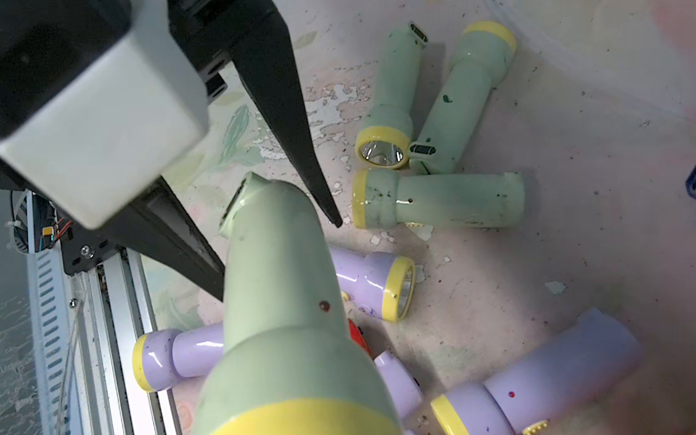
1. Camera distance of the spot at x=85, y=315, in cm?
38.5 centimeters
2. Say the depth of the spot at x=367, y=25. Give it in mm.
450 millimeters
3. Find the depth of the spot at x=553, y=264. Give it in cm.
32.5 centimeters
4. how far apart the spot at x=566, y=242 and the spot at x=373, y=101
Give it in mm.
178 millimeters
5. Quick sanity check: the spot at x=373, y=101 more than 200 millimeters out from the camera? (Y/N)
Y
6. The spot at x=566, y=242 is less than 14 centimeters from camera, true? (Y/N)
N
